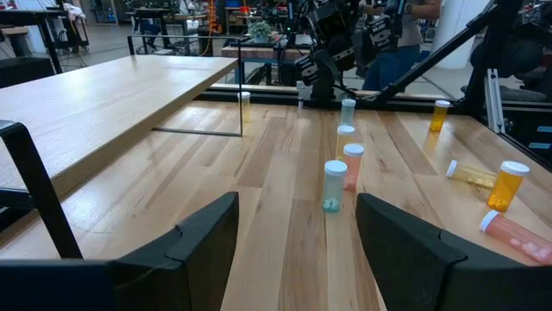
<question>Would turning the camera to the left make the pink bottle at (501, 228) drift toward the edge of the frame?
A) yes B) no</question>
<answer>A</answer>
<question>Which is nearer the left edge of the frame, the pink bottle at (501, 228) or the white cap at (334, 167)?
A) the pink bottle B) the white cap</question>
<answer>B</answer>
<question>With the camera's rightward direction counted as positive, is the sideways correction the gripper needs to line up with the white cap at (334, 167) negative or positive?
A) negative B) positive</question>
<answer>B</answer>
